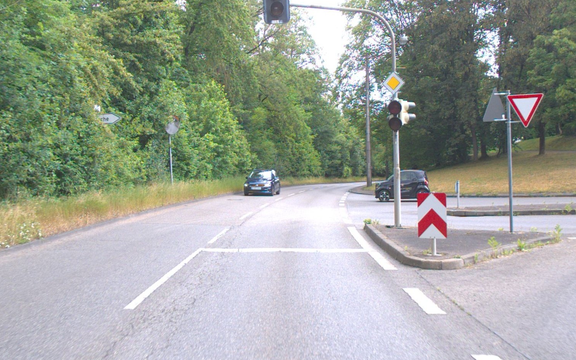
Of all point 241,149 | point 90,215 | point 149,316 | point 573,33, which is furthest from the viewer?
point 241,149

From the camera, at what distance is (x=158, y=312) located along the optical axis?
6844 millimetres

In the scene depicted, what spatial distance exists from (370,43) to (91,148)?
40395 mm

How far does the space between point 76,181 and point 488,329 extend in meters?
13.6

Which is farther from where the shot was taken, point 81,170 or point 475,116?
point 475,116

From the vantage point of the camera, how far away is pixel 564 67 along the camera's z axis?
116 ft

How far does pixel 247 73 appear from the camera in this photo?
4904cm

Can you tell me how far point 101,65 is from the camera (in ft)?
73.3

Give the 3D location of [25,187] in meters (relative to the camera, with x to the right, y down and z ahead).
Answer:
(-6.50, 0.19, 15.26)

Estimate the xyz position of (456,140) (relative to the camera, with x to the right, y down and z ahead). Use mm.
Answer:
(13157, -2922, 48594)

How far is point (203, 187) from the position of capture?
103 ft

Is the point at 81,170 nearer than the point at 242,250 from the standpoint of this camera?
No

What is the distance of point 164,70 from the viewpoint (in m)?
27.0

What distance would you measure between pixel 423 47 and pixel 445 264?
139ft

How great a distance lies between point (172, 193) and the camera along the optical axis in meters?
25.3

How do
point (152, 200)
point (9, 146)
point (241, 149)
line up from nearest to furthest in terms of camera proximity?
point (9, 146)
point (152, 200)
point (241, 149)

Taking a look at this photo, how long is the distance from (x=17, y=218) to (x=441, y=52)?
39150 mm

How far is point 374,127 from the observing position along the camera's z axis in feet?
173

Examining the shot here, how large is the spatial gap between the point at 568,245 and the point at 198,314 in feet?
32.4

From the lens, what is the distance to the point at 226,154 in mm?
38768

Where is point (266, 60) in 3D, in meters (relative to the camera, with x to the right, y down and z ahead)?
(-1.97, -10.56, 57.40)

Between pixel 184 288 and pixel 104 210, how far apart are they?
939cm

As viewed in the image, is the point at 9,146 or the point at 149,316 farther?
the point at 9,146
